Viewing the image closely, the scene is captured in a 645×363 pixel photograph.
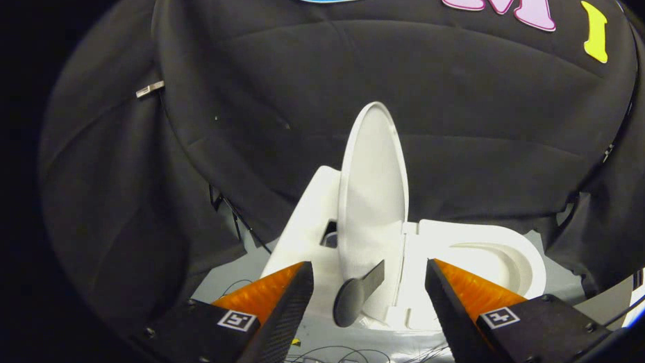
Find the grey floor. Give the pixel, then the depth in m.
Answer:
[400, 344], 0.478 m

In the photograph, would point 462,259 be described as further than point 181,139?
No

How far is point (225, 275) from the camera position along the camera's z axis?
1078 millimetres

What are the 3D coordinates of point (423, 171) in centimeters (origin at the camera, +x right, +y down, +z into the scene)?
(34.2, -4.1, 71.9)

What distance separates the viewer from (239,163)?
85.3cm

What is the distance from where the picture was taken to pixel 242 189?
926mm

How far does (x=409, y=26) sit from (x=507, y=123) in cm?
44.3

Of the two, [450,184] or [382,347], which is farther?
[450,184]

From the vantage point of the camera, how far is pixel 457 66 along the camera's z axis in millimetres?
434

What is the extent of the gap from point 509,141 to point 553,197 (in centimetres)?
53.3

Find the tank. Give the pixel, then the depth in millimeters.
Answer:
(307,217), 459 millimeters

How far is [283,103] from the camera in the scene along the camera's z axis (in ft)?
2.086

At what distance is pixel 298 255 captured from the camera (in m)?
0.386

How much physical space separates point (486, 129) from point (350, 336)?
839 mm

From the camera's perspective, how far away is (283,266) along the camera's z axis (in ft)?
1.206

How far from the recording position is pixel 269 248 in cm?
116.4

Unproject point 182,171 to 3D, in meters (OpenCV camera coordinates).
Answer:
(-0.623, -0.047, 0.868)

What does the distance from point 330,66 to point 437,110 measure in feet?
1.071

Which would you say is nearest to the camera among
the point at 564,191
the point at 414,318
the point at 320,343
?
the point at 414,318
